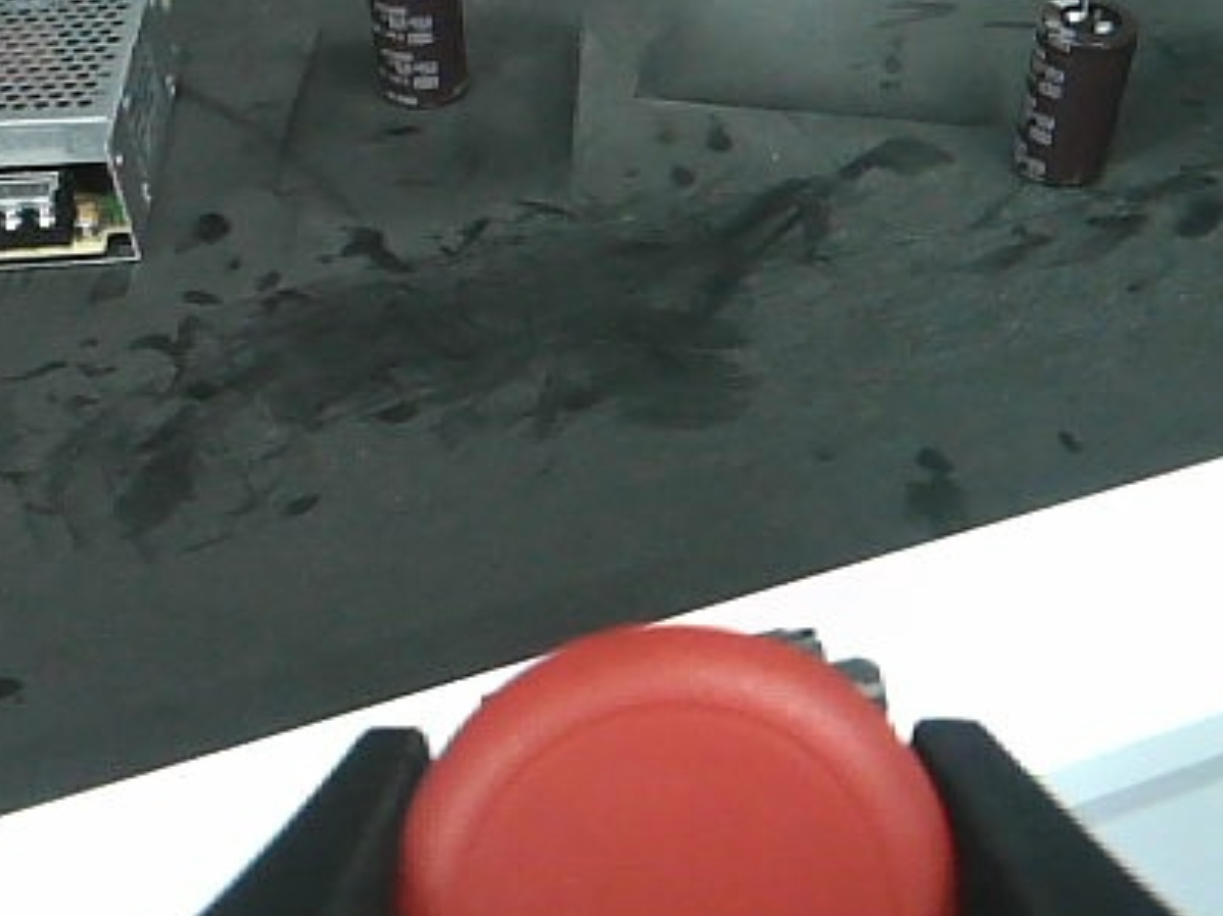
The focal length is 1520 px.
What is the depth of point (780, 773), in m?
0.10
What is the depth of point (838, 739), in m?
0.10
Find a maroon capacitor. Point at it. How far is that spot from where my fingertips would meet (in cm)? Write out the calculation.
Where the fingertips would meet: pixel (680, 828), depth ≈ 12.0 cm
Maroon capacitor: pixel (1086, 41), depth ≈ 45.0 cm
Forward = object depth - fingertip depth = 45.0 - 12.0 = 33.0 cm
Right of the fingertips ≈ 12.0 cm
Down from the fingertips ≈ -15.0 cm
Total distance = sqrt(forward^2 + right^2 + down^2) = sqrt(33.0^2 + 12.0^2 + (-15.0)^2) = 38.2 cm
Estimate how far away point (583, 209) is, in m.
0.47
